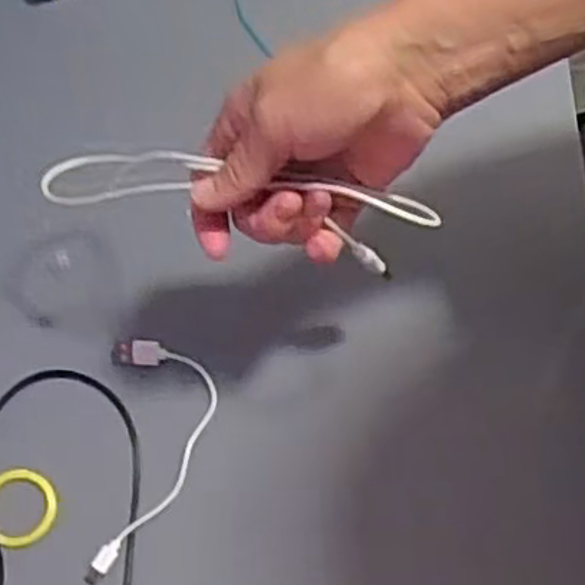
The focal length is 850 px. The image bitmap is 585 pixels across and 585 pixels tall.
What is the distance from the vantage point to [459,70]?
1.213 feet

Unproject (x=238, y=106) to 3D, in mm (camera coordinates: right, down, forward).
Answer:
(-20, -76, 398)

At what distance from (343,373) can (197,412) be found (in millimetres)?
88

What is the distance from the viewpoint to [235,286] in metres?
0.522

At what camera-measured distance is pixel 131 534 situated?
1.564 ft

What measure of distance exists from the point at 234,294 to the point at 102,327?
0.259 ft

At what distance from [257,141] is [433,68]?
79 mm

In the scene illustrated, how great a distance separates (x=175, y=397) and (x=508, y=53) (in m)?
0.264

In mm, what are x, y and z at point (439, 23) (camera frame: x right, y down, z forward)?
(61, -105, 364)

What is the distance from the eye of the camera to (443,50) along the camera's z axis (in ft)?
1.198

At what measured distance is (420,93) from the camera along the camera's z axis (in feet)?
1.225

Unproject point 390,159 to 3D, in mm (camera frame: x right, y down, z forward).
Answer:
(46, -57, 395)

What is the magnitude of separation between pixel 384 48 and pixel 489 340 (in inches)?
7.37

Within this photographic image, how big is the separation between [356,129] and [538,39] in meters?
0.083

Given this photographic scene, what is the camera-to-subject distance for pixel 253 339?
20.16 inches

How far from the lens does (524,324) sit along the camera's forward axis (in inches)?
19.08

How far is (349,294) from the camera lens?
1.681ft

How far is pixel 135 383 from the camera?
20.30 inches
